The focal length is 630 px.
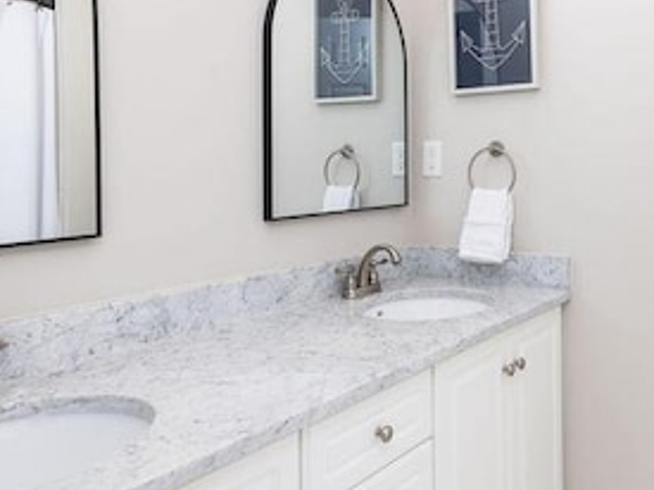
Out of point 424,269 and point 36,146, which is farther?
point 424,269

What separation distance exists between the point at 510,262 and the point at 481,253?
0.40ft

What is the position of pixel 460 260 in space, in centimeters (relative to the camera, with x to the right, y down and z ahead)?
(44, 5, 203)

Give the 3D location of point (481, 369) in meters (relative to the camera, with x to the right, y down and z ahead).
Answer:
(0.38, 0.29, 1.49)

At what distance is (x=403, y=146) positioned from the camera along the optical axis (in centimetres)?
208

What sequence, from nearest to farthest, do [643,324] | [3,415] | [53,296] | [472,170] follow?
[3,415] → [53,296] → [643,324] → [472,170]

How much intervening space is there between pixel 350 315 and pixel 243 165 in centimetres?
47

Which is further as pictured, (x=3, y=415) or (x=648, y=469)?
(x=648, y=469)

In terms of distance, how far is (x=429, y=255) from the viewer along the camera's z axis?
212 cm

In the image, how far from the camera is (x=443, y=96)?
205 centimetres

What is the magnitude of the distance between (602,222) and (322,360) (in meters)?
0.97

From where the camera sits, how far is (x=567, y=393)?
1878 millimetres

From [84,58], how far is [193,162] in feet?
1.07

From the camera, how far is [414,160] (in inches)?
84.0

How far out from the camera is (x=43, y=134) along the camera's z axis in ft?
4.23

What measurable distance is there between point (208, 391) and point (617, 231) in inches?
47.5

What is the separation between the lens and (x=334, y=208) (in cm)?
187

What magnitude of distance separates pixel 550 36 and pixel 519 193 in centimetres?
49

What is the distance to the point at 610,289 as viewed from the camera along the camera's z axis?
1.75 m

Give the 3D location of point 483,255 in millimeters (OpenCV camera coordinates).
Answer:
(484, 29, 1871)

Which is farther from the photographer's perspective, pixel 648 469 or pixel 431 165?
pixel 431 165

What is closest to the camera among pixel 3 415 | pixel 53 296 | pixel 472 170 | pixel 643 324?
pixel 3 415

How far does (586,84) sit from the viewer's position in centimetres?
172
